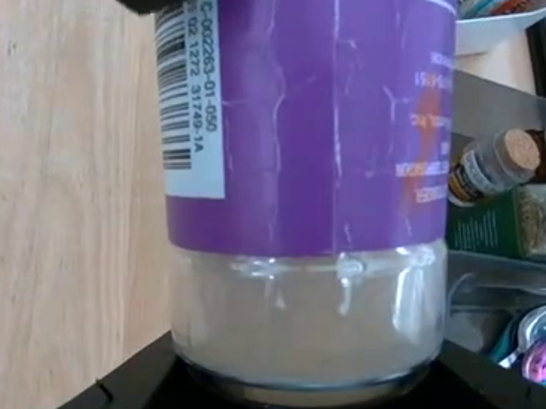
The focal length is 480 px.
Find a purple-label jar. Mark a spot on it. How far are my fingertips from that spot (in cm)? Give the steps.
Where the fingertips would meet: pixel (295, 341), depth ≈ 10.9 cm
Purple-label jar: pixel (307, 72), depth ≈ 6.1 cm
Forward = object depth - fingertip depth = 6.1 - 10.9 = -4.8 cm
Right of the fingertips ≈ -0.3 cm
Down from the fingertips ≈ -4.3 cm
Straight-line distance = sqrt(forward^2 + right^2 + down^2) = sqrt((-4.8)^2 + (-0.3)^2 + (-4.3)^2) = 6.5 cm
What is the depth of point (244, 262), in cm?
6.9
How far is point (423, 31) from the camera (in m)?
0.065
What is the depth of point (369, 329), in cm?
6.9
